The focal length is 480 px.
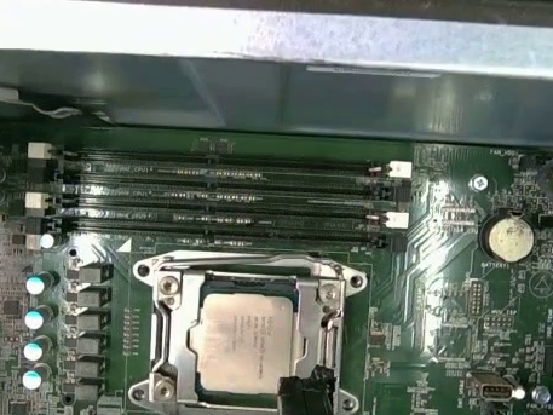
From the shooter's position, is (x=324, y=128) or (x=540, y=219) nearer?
(x=324, y=128)

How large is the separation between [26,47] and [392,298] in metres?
0.186

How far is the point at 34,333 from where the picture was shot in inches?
8.38

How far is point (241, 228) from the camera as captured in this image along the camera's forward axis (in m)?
0.210

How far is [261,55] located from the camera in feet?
0.203

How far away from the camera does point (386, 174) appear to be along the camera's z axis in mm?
202

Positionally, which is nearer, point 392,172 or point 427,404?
point 392,172

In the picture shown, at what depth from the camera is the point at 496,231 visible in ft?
0.689

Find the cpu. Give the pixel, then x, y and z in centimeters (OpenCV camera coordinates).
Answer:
(245, 339), at (-1.4, 5.7, 20.6)

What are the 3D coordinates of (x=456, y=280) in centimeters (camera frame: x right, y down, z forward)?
(8.1, 3.3, 21.6)

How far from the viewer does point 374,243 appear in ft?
0.689

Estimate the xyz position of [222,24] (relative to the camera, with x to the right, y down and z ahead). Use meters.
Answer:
(-0.007, -0.024, 0.062)

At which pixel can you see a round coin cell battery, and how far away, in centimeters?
[507, 235], 21.0 centimeters

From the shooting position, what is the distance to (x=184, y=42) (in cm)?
6.2

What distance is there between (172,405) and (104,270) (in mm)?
68

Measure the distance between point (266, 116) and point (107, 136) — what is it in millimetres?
80

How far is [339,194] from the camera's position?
0.692 feet

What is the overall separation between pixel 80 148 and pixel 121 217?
1.39 inches
